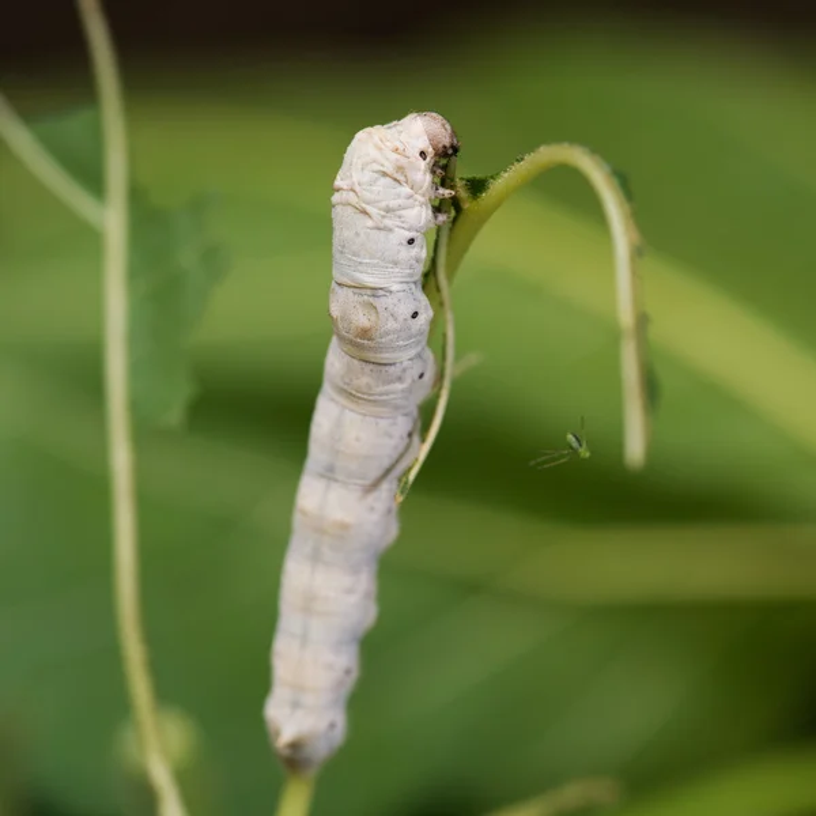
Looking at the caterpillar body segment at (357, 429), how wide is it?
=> 1.0 cm
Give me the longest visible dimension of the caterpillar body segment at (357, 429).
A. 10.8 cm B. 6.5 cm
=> B. 6.5 cm
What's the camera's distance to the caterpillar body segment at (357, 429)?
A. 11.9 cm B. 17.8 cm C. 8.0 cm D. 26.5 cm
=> B. 17.8 cm
